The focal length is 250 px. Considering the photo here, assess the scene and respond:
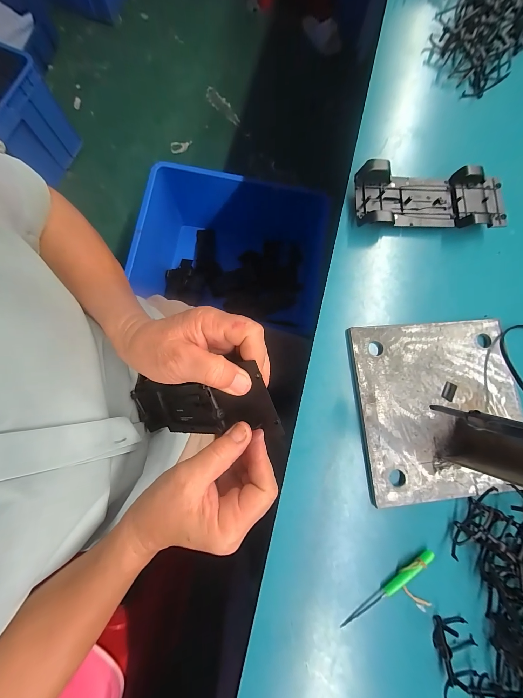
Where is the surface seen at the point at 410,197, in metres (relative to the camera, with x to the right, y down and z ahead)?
(0.191, -0.194, 0.327)

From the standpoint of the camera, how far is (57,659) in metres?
0.206

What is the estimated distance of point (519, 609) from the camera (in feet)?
0.837

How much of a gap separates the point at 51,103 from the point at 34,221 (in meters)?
1.151

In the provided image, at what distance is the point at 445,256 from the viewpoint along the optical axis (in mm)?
337

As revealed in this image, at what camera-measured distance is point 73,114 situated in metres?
1.119

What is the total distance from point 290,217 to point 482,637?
1.049 metres

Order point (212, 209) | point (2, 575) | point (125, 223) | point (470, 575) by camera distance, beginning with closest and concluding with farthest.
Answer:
point (2, 575) < point (470, 575) < point (212, 209) < point (125, 223)

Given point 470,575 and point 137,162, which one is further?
point 137,162

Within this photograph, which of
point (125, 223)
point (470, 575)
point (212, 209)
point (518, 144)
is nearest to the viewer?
point (470, 575)

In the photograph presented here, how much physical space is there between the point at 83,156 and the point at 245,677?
160.0 cm

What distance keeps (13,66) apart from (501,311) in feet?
4.711

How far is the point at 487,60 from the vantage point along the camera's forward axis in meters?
0.381

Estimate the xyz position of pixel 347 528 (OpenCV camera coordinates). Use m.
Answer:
(0.091, 0.189, 0.268)

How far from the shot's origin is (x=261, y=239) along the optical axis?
1045 mm

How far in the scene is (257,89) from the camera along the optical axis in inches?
43.99

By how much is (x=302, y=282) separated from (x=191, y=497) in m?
0.981

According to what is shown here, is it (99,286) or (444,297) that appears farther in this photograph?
(444,297)

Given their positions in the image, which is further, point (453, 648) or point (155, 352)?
point (453, 648)

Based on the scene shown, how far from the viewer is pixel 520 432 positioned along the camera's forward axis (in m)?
0.162

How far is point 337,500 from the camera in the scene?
0.901 ft

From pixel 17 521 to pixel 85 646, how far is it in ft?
0.506

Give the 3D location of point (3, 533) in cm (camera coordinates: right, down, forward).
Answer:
(-15.2, 10.9, 15.0)
